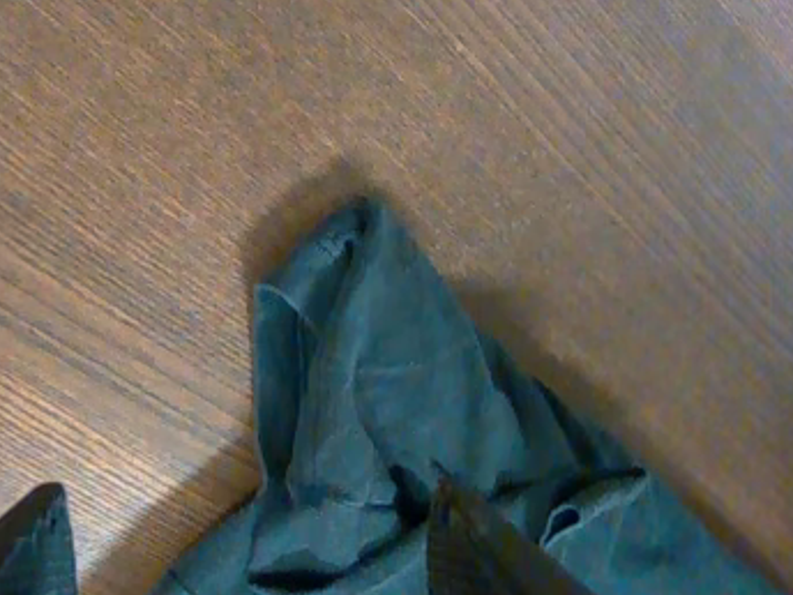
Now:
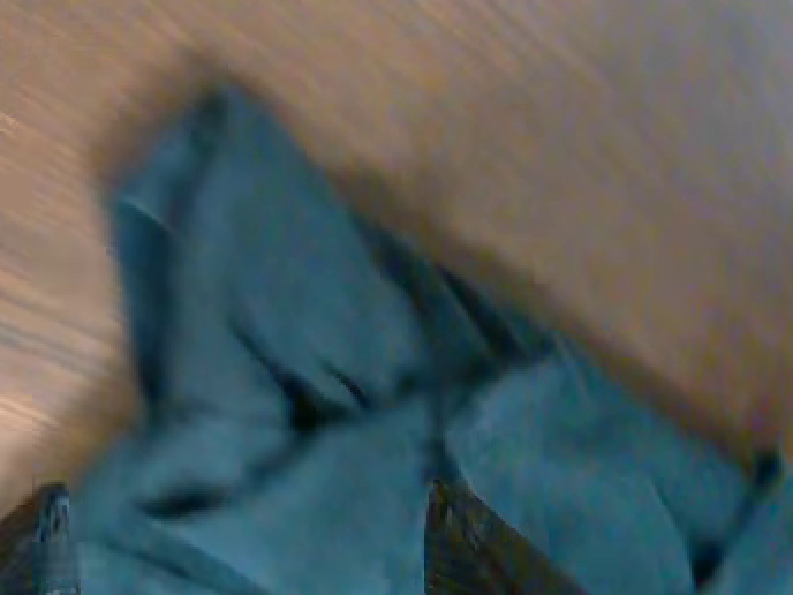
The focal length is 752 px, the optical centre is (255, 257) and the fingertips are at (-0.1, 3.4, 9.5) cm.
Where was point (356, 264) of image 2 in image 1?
[471, 368]
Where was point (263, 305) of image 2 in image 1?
[388, 396]
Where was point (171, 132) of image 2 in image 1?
[318, 232]
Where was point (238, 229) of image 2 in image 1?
[372, 323]
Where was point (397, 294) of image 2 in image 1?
[503, 401]
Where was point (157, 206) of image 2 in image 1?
[299, 297]
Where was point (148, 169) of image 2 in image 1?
[294, 264]
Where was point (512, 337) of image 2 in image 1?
[597, 453]
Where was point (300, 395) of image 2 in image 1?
[404, 485]
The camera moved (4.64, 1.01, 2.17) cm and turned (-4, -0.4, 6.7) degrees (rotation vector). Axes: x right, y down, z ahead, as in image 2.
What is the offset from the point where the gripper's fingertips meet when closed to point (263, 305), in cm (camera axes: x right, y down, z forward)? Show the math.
In image 1: (388, 396)
Lens distortion: small
With the camera's turn undone = (388, 396) rotated by (4, 0.4, -6.7) degrees = (404, 326)
Shift in x = 404 − 263 = 141 px
Pixels from centre = 404 − 255 = 149 px
Depth = (focal length × move right − pixels from centre × move ahead) ÷ shift = (752 × 4.64 − 149 × 2.17) ÷ 141 = (3489.28 − 323.33) ÷ 141 = 3165.95 ÷ 141 = 22.5 cm
Right of the camera = (x − centre x) × depth ÷ focal length = (263 − 255) × 22.5 ÷ 752 = 0.2 cm
Down from the camera = (y − centre y) × depth ÷ focal length = (305 − 257) × 22.5 ÷ 752 = 1.4 cm
Offset = (right, down, depth) − fingertips = (0.2, 1.4, 22.5) − (-0.1, 3.4, 9.5) = (0.3, -2.0, 13.0) cm
Between the fingers? no
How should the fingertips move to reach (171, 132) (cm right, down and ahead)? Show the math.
In image 1: (318, 232)
Lens distortion: small
With the camera's turn undone = (318, 232) rotated by (4, 0.4, -6.7) degrees = (317, 172)
Shift in x = 317 − 171 = 146 px
Pixels from centre = 317 − 255 = 62 px
Depth = (focal length × move right − pixels from centre × move ahead) ÷ shift = (752 × 4.64 − 62 × 2.17) ÷ 146 = (3489.28 − 134.54) ÷ 146 = 3354.74 ÷ 146 = 23.0 cm
Right of the camera = (x − centre x) × depth ÷ focal length = (171 − 255) × 23.0 ÷ 752 = -2.6 cm
Down from the camera = (y − centre y) × depth ÷ focal length = (132 − 257) × 23.0 ÷ 752 = -3.8 cm
Offset = (right, down, depth) − fingertips = (-2.6, -3.8, 23.0) − (-0.1, 3.4, 9.5) = (-2.5, -7.2, 13.5) cm
Between the fingers? no
